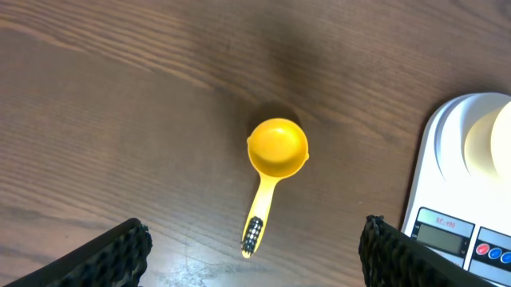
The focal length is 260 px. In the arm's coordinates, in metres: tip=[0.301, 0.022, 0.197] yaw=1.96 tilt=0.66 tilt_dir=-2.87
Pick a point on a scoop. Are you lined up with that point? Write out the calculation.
Scoop: at (275, 151)
Where the gripper would land if lowered vertically: (240, 208)
Gap right in the image ~ 0.039 m
Gap up in the image ~ 0.065 m
Image right, in the arm's axes = (cos(yaw), sin(yaw)) = (cos(1.96), sin(1.96)) = (-0.379, 0.925)
Image up, in the arm's axes = (-sin(yaw), cos(yaw)) = (-0.925, -0.379)
Move = gap right * image right + gap up * image up = 0.039 * (-0.379, 0.925) + 0.065 * (-0.925, -0.379) = (-0.075, 0.011) m
New position = tip + move = (0.301, 0.022) + (-0.075, 0.011) = (0.226, 0.033) m
Length of the move = sqrt((-0.075)**2 + 0.011**2) = 0.076 m
Lined up (within 0.02 m)? 0.076 >= 0.02, so no
